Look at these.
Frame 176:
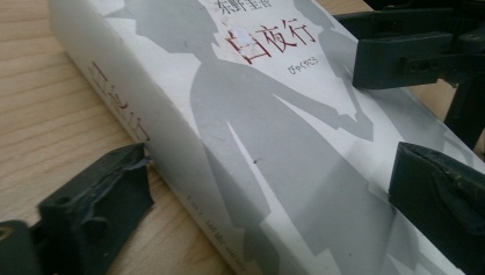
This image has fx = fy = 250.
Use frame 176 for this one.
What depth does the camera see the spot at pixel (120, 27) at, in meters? The depth is 0.085 meters.
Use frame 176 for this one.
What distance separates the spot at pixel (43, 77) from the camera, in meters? The depth is 0.106 meters.
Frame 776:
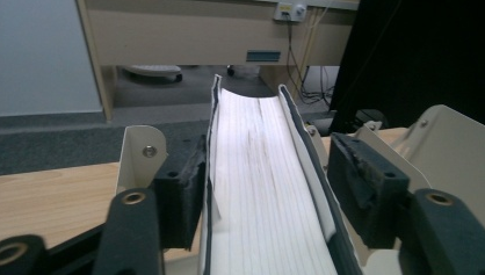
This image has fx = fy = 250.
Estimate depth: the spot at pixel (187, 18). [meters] Roughly 1.208 meters.
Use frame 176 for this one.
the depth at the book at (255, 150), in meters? Approximately 0.074 meters.
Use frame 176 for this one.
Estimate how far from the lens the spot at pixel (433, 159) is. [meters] I'd say 0.070 meters.
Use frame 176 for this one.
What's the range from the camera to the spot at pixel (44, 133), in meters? 0.095 meters.
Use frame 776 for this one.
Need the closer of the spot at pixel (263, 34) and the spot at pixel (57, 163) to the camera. I'd say the spot at pixel (57, 163).
